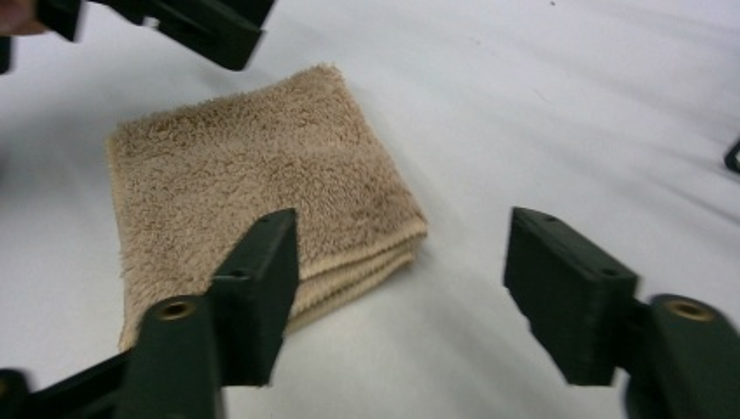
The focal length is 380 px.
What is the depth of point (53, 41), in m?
0.33
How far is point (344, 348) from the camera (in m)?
0.14
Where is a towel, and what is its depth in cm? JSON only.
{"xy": [253, 175], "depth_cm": 18.0}
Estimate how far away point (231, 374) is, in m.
0.07
